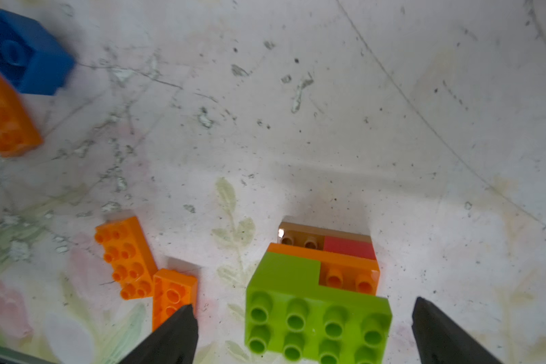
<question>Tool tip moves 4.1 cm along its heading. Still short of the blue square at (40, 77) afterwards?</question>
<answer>yep</answer>
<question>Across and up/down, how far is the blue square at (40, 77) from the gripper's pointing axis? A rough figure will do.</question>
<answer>Move the gripper 17 cm to the left and 8 cm up.</answer>
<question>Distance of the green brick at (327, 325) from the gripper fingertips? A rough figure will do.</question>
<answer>Roughly 1 cm.</answer>
